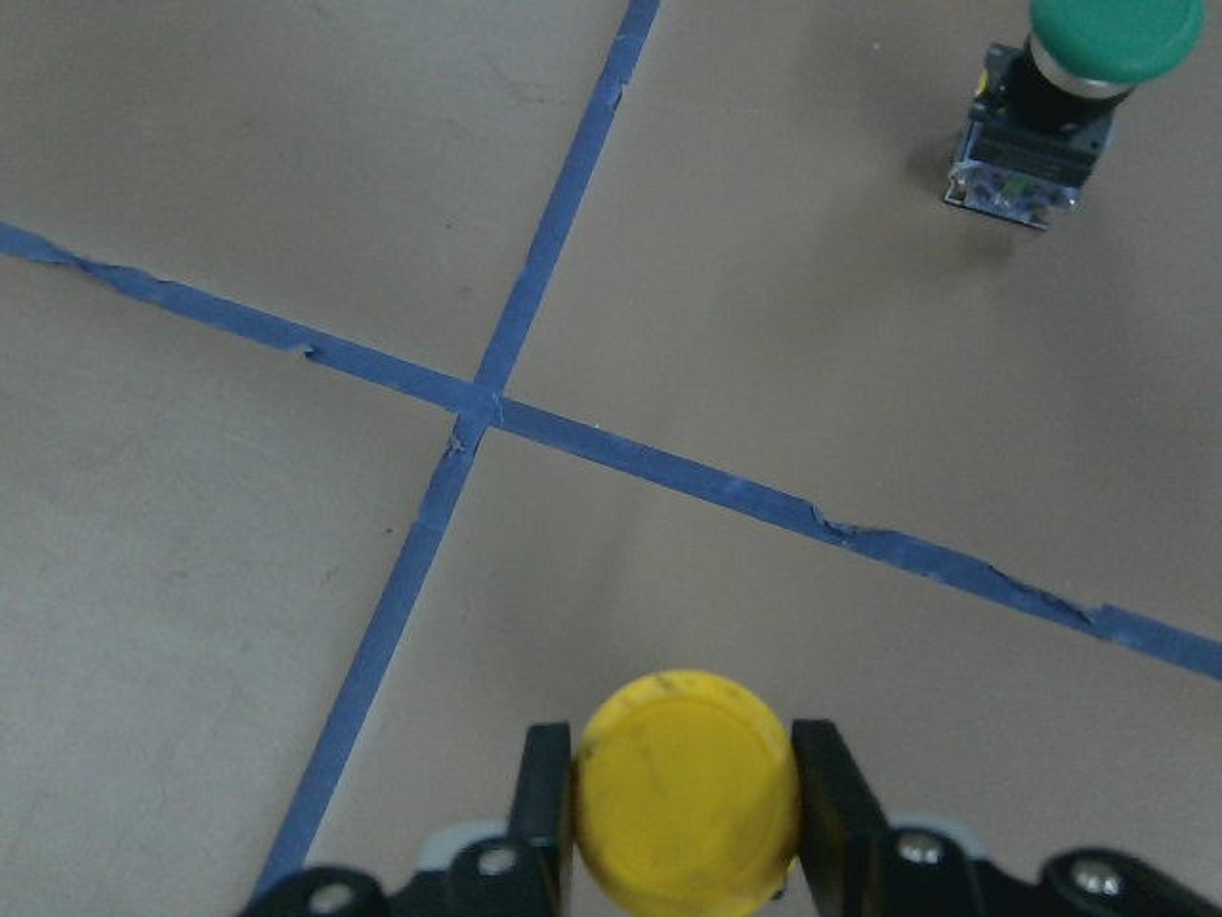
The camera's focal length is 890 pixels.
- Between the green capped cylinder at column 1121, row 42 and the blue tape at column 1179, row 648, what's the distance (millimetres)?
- 156 mm.
